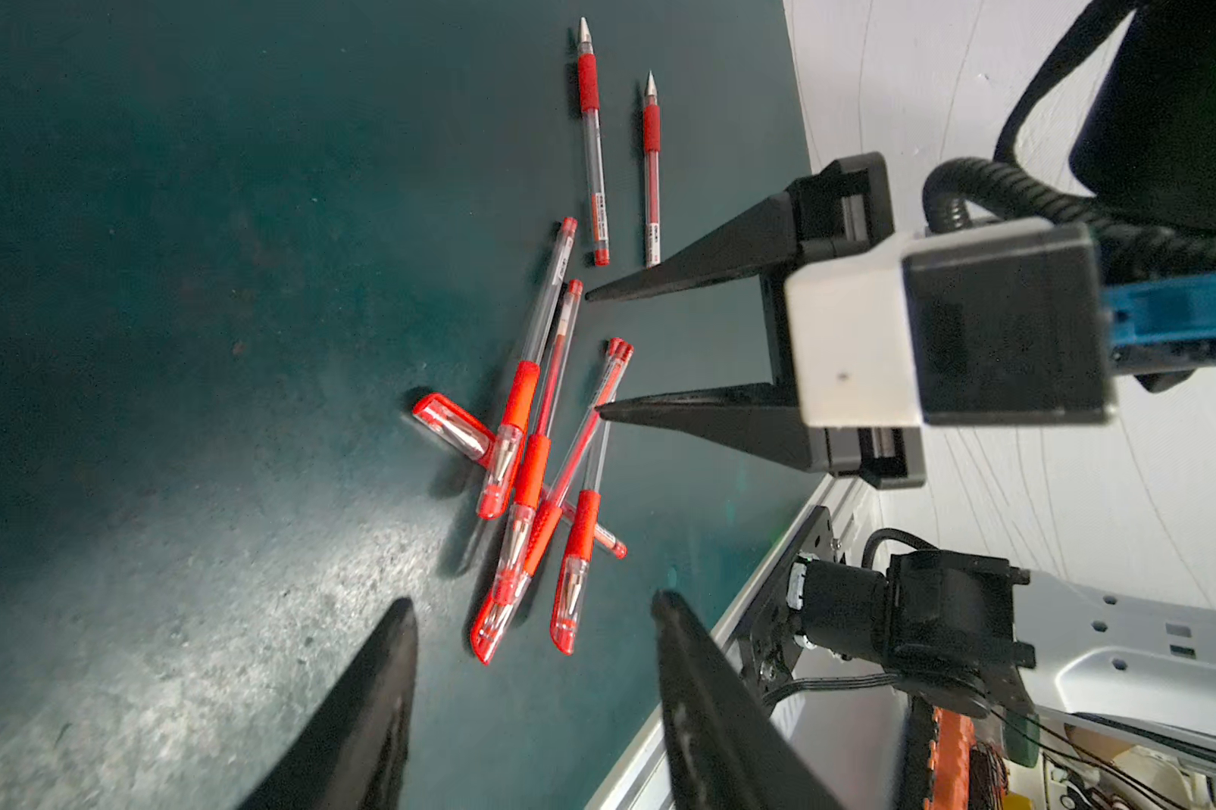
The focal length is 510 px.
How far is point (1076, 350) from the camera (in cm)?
7.9
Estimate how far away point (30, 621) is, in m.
0.125
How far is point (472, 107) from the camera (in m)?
0.238
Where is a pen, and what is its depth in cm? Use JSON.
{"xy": [586, 38], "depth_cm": 29.3}
